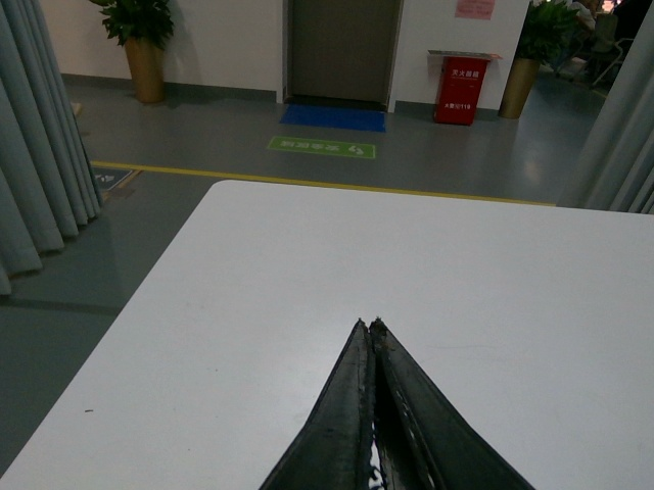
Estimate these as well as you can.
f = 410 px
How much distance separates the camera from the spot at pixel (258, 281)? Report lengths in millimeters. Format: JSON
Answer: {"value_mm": 479}
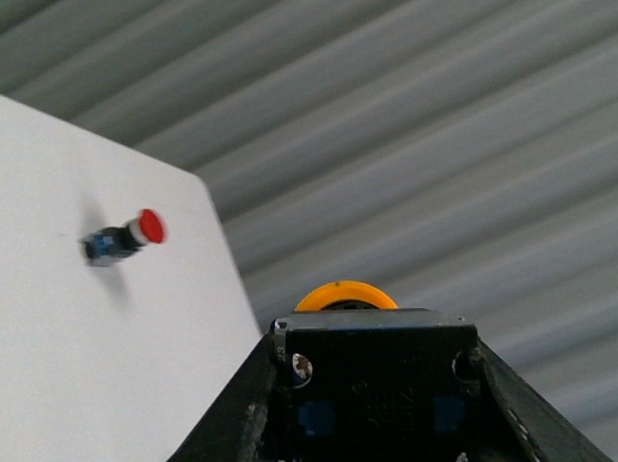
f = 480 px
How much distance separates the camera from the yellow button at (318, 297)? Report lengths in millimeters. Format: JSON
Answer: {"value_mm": 116}
